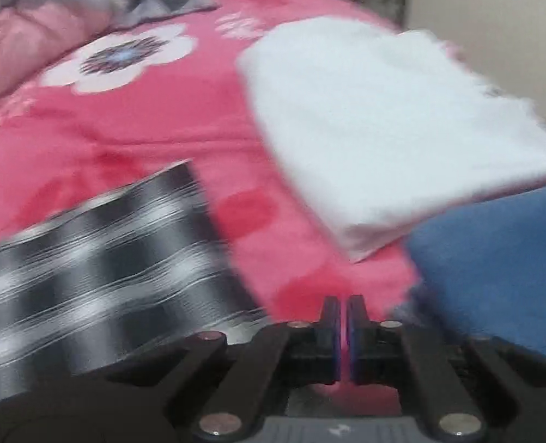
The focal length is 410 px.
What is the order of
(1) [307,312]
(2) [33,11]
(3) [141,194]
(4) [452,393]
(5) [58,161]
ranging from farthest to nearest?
(2) [33,11] > (5) [58,161] > (3) [141,194] > (1) [307,312] > (4) [452,393]

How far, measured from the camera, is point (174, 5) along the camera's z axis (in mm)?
681

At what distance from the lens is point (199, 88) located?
1.381ft

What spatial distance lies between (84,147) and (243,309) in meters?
0.25

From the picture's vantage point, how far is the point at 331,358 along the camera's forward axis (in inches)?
3.56

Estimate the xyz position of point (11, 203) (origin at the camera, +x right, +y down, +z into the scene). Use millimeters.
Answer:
(-224, -15, 294)

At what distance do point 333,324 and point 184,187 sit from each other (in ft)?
0.61

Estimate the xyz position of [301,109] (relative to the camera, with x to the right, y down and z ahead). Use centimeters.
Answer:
(2.0, -8.3, 29.7)

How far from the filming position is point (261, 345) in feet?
0.29

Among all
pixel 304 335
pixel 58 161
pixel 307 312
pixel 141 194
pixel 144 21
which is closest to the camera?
pixel 304 335

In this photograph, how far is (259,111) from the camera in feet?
1.03

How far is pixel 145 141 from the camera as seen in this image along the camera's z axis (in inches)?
13.45

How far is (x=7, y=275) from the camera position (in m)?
0.22

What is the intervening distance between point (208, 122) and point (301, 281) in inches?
7.93

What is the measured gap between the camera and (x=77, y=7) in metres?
0.56

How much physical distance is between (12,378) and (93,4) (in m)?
0.64

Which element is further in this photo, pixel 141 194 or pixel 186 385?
pixel 141 194

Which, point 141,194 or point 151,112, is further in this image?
point 151,112

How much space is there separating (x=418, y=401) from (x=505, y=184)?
0.19 metres

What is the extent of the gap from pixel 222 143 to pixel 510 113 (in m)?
0.23

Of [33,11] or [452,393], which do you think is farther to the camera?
[33,11]

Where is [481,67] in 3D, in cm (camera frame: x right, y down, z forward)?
(73.3, -56.5, 125.8)

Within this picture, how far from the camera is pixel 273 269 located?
8.46 inches
